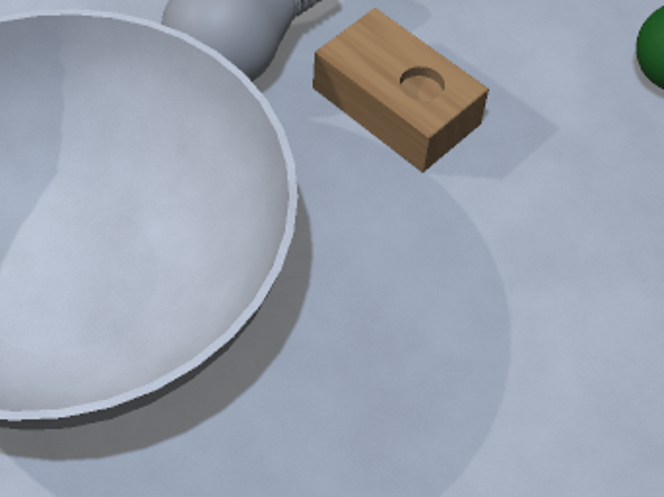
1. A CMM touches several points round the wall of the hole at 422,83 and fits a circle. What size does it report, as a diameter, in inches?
roughly 0.7 inches
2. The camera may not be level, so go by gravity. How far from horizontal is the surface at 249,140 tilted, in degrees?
roughly 67 degrees
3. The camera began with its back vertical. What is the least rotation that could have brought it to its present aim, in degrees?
roughly 57 degrees
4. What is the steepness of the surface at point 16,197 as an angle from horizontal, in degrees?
roughly 11 degrees
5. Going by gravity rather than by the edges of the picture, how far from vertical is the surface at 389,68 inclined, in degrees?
roughly 89 degrees
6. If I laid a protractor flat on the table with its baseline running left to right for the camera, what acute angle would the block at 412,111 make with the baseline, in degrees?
roughly 44 degrees
